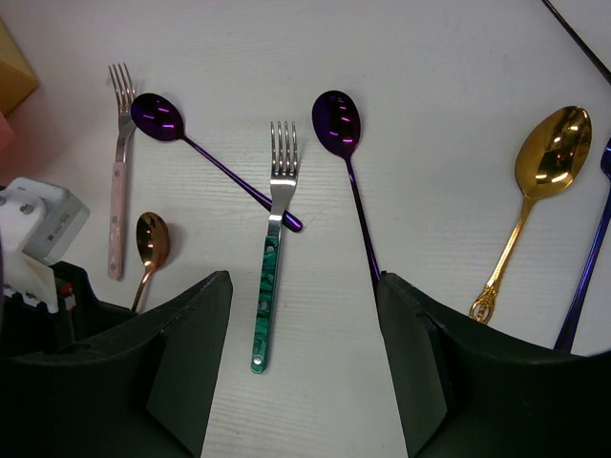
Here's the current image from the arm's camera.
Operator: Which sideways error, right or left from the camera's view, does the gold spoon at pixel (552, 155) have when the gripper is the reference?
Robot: right
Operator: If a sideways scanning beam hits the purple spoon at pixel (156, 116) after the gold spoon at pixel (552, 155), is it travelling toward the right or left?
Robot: left
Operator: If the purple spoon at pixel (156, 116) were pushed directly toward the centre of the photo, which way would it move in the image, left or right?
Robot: right
